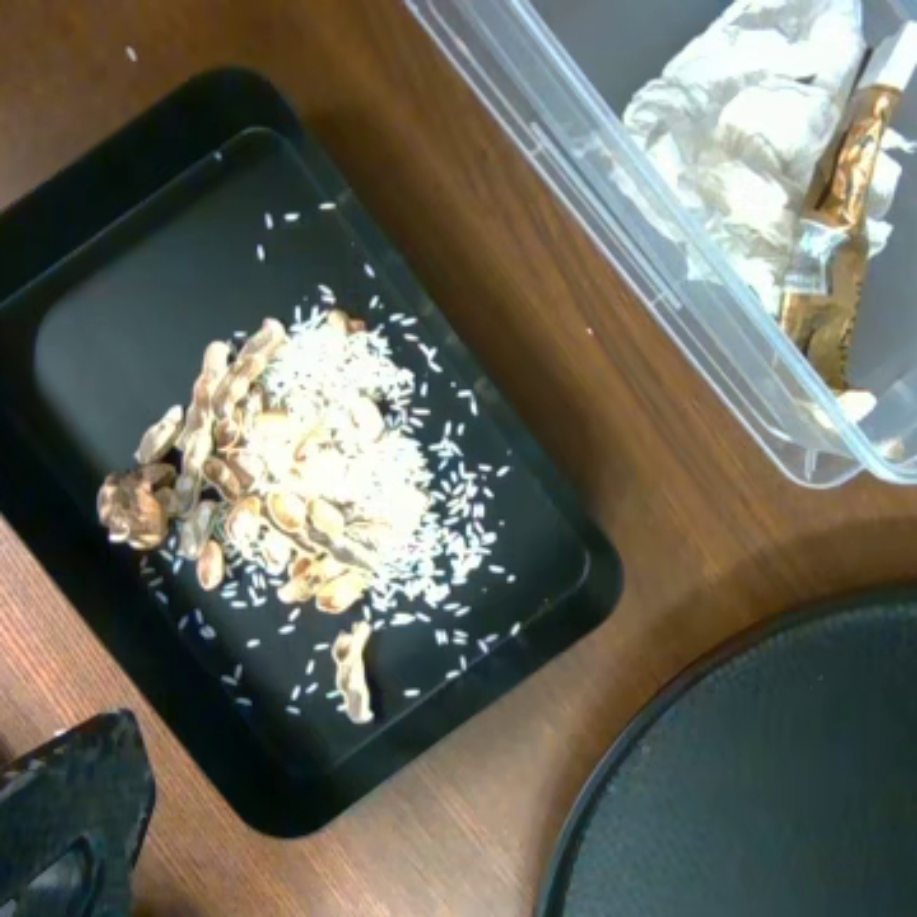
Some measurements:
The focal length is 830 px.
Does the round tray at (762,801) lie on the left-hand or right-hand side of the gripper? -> right
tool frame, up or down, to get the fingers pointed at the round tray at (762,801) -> down
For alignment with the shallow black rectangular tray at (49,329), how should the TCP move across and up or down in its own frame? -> left by 22.0 centimeters, down by 3.5 centimeters
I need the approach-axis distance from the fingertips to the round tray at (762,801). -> approx. 20.5 centimeters
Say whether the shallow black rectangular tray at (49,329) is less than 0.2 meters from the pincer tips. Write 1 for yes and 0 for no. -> 0
